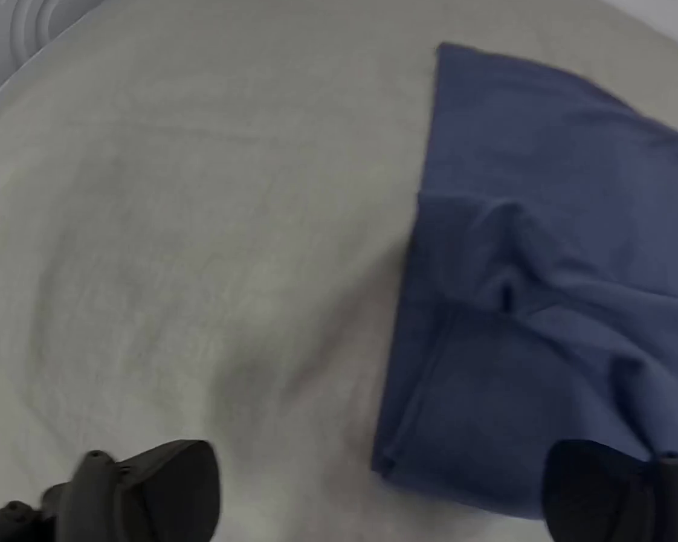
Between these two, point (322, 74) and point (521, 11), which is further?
point (521, 11)

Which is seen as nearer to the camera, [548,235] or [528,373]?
[528,373]

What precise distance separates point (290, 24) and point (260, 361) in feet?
1.07

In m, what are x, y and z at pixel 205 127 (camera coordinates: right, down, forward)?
(-0.095, -0.099, 0.217)

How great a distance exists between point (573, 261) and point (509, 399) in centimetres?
8.5

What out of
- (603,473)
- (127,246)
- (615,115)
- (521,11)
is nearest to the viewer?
(603,473)

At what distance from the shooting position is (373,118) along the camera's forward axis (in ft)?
0.69

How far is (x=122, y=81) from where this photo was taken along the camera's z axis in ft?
0.89

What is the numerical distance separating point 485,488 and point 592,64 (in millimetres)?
414

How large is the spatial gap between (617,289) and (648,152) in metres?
0.16

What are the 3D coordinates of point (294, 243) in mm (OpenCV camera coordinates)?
(-22, -13, 168)

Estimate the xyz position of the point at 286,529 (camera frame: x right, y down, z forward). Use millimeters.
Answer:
(-23, 100, 109)

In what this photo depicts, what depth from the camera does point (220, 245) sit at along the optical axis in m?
0.17

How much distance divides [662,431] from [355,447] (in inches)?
6.17

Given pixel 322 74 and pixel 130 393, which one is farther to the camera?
pixel 322 74

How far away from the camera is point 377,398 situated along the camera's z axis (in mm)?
132

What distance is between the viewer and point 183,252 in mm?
170

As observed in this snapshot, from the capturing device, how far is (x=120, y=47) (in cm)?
32.7

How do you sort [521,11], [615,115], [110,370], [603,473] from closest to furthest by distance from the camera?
[603,473] → [110,370] → [615,115] → [521,11]

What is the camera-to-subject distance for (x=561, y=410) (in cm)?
12.1

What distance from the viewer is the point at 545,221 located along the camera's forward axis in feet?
0.55

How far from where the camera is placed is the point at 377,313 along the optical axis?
5.85 inches
